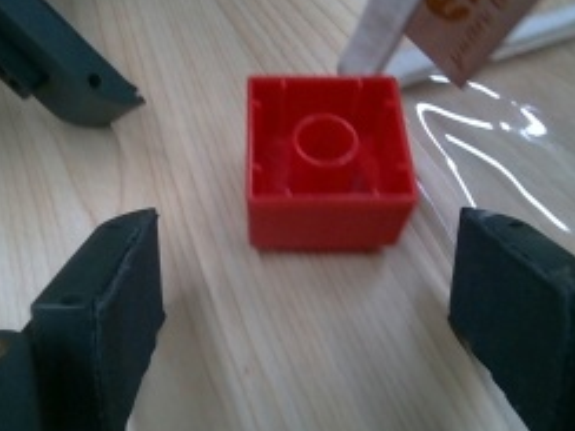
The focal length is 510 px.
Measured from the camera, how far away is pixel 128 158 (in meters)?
0.125

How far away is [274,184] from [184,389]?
0.044 m

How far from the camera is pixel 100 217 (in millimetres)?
116

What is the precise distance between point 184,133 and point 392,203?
2.38 inches

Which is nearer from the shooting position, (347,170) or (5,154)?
(347,170)

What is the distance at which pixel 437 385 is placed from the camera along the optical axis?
0.101 m

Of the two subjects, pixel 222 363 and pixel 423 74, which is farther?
pixel 423 74

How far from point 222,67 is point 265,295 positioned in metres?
0.068

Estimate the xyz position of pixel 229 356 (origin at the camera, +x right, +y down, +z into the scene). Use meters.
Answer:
(-0.011, 0.028, 0.102)

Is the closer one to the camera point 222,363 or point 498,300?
point 498,300

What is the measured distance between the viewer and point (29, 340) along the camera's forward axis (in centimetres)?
6.0

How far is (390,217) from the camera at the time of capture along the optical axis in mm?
99

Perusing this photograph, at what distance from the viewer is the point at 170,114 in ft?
0.436

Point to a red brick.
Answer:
[331, 161]

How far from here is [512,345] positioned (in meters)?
0.075

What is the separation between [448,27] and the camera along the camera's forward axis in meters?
0.101

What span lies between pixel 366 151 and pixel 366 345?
4.0 centimetres

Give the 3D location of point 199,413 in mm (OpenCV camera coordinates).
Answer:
(-17, 37, 96)
